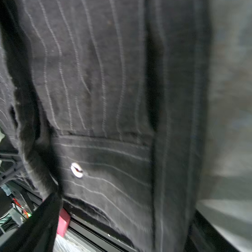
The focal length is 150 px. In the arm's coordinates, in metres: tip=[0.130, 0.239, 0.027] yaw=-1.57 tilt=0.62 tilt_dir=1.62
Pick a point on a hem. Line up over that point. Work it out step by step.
Hem: pixel (103, 143)
Going straight down, the gripper lands at: (116, 194)
Error right in the image ≈ -0.011 m
Error up in the image ≈ 0.031 m
Image right, in the arm's axes = (cos(yaw), sin(yaw)) = (cos(-1.57), sin(-1.57)) = (0.001, -1.000)
Image up, in the arm's axes = (-sin(yaw), cos(yaw)) = (1.000, 0.001)
Move = error right × image right + error up × image up = -0.011 × (0.001, -1.000) + 0.031 × (1.000, 0.001) = (0.031, 0.011) m
Goal = tip + move = (0.130, 0.239) + (0.031, 0.011) = (0.161, 0.250) m
Length of the move = √(0.031² + 0.011²) = 0.033 m
Lined up before the move (within 0.02 m)? 0.033 ≥ 0.02, so no
